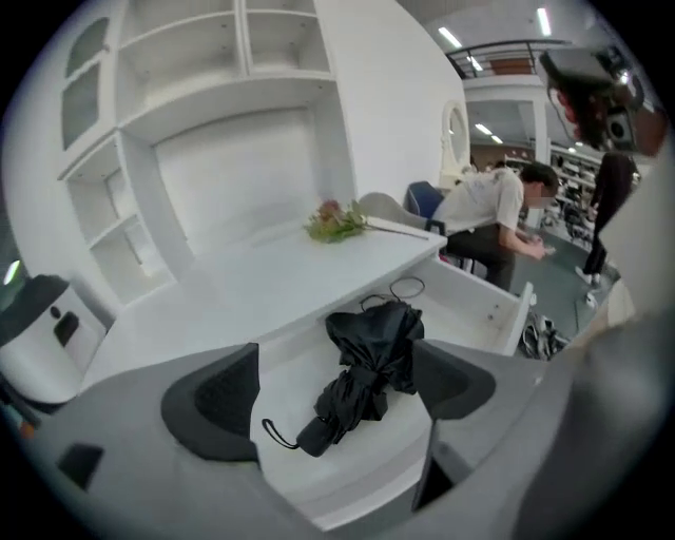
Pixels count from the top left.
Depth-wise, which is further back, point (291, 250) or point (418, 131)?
Point (418, 131) sits farther back.
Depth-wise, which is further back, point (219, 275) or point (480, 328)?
Point (219, 275) sits farther back.
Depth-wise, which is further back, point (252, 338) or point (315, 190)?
Point (315, 190) sits farther back.
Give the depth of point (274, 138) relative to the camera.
Somewhere near 543 millimeters.
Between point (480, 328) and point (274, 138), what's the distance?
Looks like 930 millimeters.
